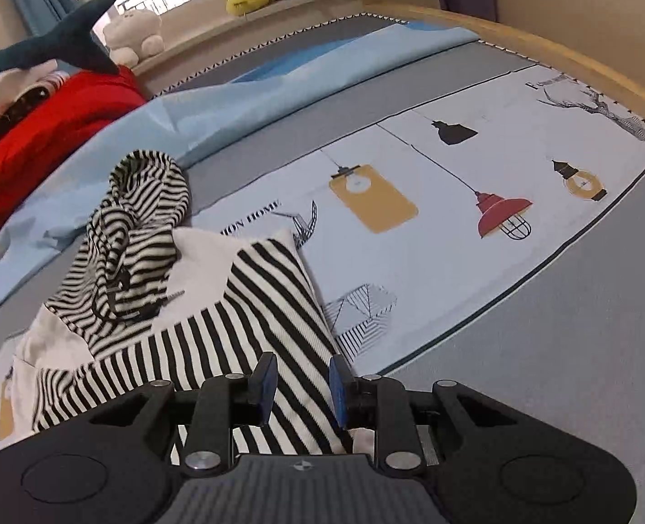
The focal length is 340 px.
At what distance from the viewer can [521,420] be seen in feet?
0.207

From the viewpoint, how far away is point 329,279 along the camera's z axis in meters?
0.316

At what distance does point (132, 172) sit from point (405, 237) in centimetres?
45.7

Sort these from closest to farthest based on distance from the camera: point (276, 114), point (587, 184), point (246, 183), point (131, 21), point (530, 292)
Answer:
point (530, 292)
point (587, 184)
point (246, 183)
point (276, 114)
point (131, 21)

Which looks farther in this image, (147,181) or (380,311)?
(147,181)

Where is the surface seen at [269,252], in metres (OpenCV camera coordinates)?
(-0.049, -0.009, 0.315)

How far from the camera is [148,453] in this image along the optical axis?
0.169 feet

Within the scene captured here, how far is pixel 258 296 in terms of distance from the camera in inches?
11.76

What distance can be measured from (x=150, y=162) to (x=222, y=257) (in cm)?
28.8

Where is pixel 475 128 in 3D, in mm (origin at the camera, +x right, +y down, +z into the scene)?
(212, -186, 411)

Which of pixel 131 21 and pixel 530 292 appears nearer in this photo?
pixel 530 292

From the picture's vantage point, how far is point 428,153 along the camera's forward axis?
1.302ft

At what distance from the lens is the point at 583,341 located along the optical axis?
8.21 inches

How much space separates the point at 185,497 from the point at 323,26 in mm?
1267

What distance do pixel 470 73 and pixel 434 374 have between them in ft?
1.836

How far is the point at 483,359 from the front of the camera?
0.754 ft

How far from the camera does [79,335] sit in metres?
0.350

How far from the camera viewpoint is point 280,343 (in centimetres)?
26.7

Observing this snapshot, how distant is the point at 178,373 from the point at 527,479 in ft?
0.970

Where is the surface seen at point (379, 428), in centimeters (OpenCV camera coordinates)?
(1.3, 3.7, 6.9)

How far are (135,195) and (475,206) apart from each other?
485mm

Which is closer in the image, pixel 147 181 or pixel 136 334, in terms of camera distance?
pixel 136 334

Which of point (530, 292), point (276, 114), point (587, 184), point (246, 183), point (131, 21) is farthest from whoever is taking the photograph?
point (131, 21)
